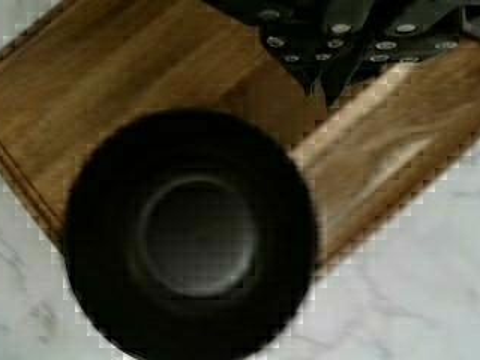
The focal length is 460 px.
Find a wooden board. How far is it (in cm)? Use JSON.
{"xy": [116, 60], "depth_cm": 39.4}
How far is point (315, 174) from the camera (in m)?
0.373
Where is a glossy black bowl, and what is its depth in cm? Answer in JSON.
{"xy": [191, 239], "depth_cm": 36.3}
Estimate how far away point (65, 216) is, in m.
0.304
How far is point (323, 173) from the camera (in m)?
0.373
